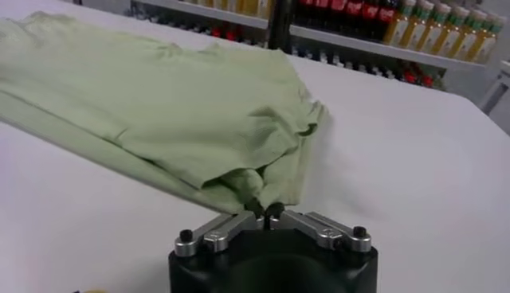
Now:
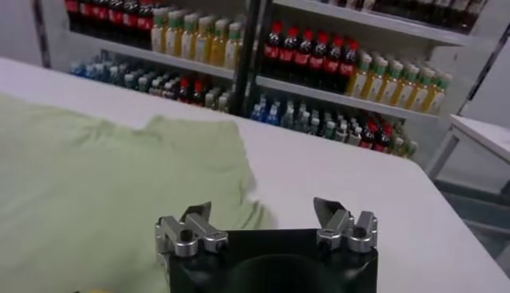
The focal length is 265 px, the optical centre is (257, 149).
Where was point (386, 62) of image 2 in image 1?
[432, 5]
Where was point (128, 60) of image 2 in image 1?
[158, 14]
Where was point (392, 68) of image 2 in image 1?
[438, 11]
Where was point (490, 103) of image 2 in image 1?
out of view
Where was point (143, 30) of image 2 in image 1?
out of view
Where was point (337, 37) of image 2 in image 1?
out of view
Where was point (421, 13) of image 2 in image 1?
out of view
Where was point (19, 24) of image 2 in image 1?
out of view
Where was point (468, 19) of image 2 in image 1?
out of view
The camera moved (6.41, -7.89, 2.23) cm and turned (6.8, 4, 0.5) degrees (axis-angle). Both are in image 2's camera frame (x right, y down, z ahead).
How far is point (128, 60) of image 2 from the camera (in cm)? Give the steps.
Match in image 1: (158, 14)
Lens distortion: small
With the camera's turn undone = (158, 14) rotated by (-6.8, -4, -0.5) degrees = (141, 49)
Disparity in x = 141 - 128 = 13 px
Pixels from centre = 141 - 257 = -116 px
Depth = (focal length · move right - pixels from centre · move ahead) / disparity = (265 · 6.41 - (-116) · 2.23) / 13 = (1698.65 - (-258.68)) / 13 = 1957.33 / 13 = 150.6 cm
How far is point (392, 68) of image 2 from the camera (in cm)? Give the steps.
Match in image 1: (438, 11)
Lens distortion: small
With the camera's turn undone = (438, 11) rotated by (-6.8, -4, -0.5) degrees = (403, 52)
Disparity in y = 52 - 68 = -16 px
Pixels from centre = 52 - 149 = -97 px
Depth = (focal length · move down - pixels from centre · move ahead) / disparity = (265 · (-7.89) - (-97) · 2.23) / (-16) = (-2090.85 - (-216.31)) / (-16) = -1874.54 / (-16) = 117.2 cm
